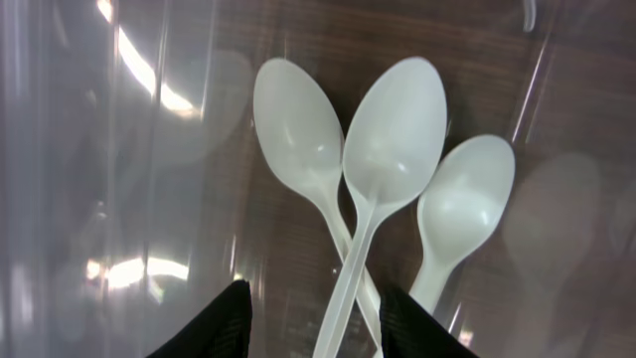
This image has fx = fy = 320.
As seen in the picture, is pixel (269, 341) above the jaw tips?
no
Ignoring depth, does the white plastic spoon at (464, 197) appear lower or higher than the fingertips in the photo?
higher
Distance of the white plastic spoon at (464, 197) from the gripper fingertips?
79 mm
